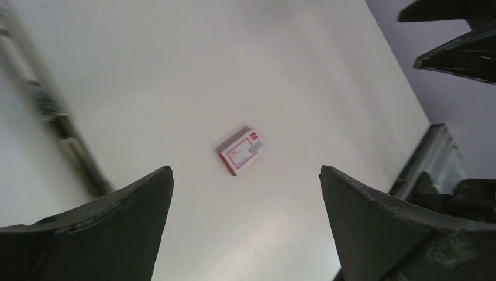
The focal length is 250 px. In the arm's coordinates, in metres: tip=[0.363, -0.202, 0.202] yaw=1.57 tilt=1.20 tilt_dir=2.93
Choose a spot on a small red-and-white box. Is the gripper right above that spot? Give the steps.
Small red-and-white box: at (245, 147)
Where the gripper would land: (175, 193)
Offset right in the image ≈ 0.093 m
Offset up in the image ≈ 0.066 m
Image right, in the arm's axes = (cos(yaw), sin(yaw)) = (cos(1.57), sin(1.57)) = (0.001, 1.000)
Image up, in the arm's axes = (-sin(yaw), cos(yaw)) = (-1.000, 0.001)
Move = offset right × image right + offset up × image up = 0.093 × (0.001, 1.000) + 0.066 × (-1.000, 0.001) = (-0.066, 0.093) m
Goal = tip + move = (0.363, -0.202) + (-0.066, 0.093) = (0.297, -0.109) m
Distance to move = √((-0.066)² + 0.093²) = 0.114 m
Lined up (within 0.02 m)? 0.114 ≥ 0.02, so no
